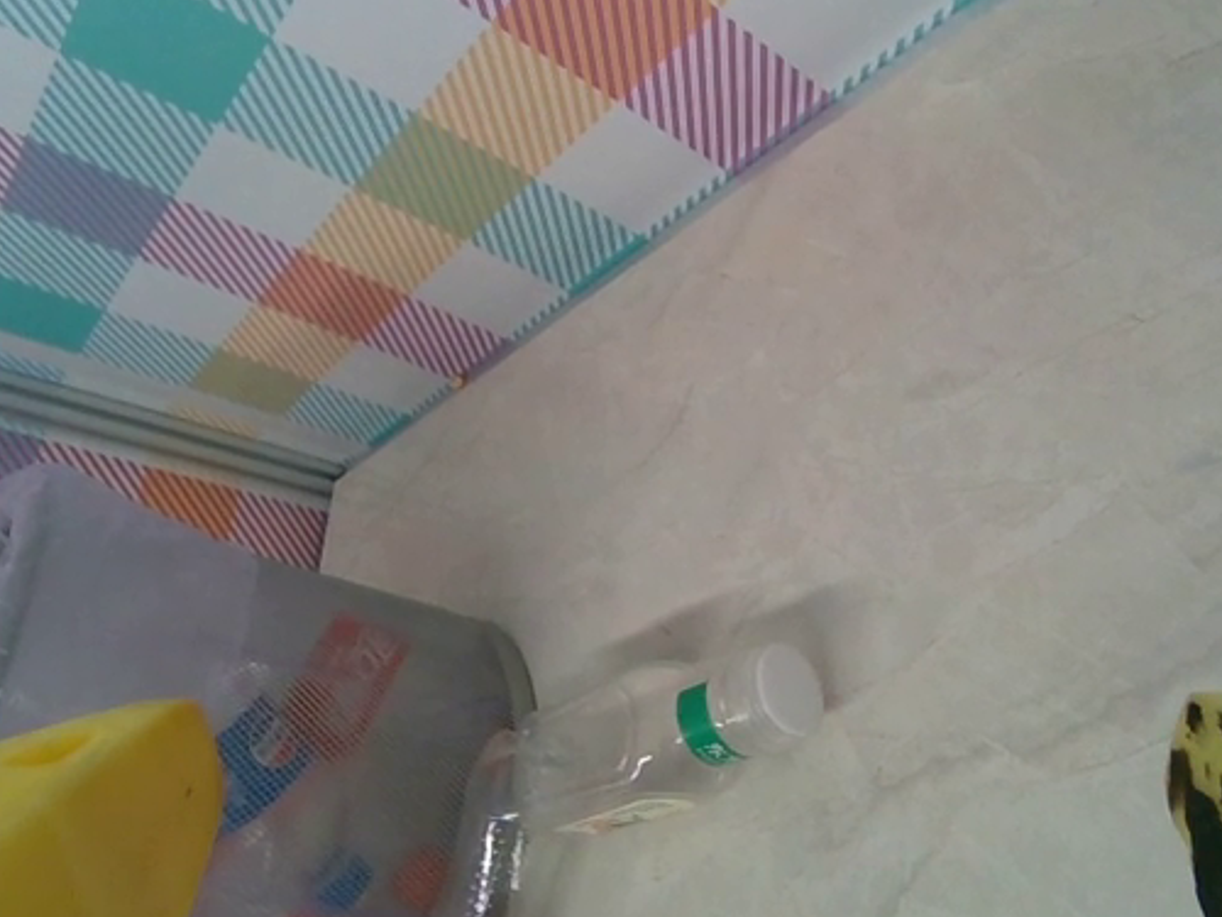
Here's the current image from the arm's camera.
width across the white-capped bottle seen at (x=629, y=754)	6 centimetres
